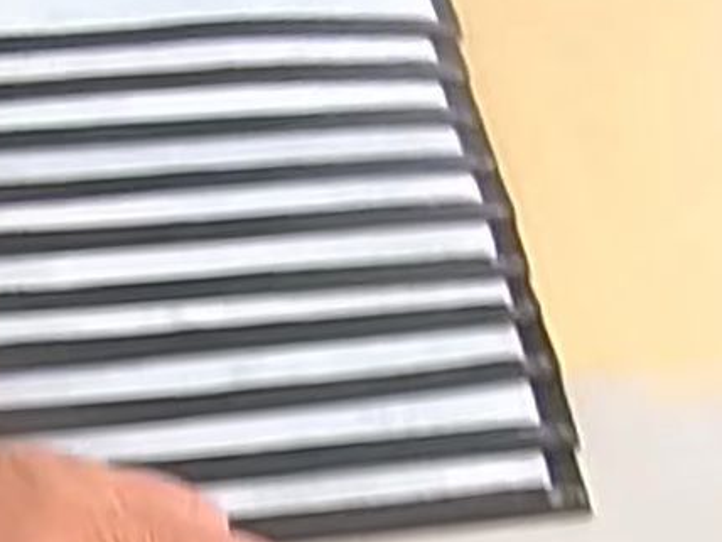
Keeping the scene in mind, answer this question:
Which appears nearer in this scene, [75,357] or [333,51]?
[75,357]

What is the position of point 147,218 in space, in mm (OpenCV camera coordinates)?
(-61, -15, 374)

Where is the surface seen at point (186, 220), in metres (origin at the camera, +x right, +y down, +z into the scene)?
(-0.050, -0.014, 0.375)

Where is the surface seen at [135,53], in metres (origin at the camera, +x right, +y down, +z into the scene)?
(-0.070, -0.067, 0.404)

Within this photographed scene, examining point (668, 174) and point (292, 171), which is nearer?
point (292, 171)

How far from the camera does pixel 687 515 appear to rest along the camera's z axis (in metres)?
0.35

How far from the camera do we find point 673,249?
18.23 inches

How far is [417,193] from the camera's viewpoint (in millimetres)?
393

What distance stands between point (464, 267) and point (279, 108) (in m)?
0.08

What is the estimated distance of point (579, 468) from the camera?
35.3cm

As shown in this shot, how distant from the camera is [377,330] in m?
0.37

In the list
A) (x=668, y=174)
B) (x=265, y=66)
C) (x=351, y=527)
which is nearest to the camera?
(x=351, y=527)

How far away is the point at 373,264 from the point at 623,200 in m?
0.12

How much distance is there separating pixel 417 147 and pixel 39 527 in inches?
7.31

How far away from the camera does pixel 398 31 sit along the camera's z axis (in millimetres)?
426

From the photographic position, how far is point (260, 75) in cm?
40.6

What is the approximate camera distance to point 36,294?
1.164ft

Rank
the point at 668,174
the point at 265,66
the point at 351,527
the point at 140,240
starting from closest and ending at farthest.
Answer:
the point at 351,527 < the point at 140,240 < the point at 265,66 < the point at 668,174

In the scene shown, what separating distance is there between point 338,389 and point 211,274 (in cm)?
4.8

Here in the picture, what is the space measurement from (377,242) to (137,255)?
0.223 feet

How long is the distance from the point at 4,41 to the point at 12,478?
17.6cm

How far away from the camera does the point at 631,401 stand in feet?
1.21

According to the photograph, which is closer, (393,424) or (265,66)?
(393,424)
